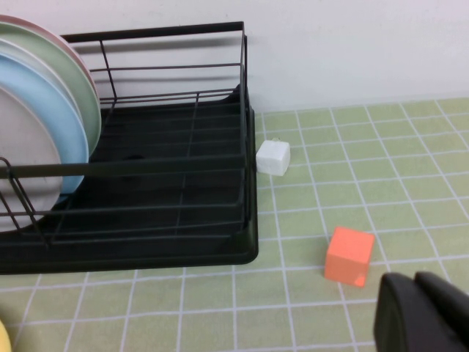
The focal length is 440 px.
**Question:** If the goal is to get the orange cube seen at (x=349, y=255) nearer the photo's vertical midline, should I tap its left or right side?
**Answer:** Right.

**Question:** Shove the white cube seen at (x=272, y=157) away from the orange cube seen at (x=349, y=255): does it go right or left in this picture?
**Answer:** Left.

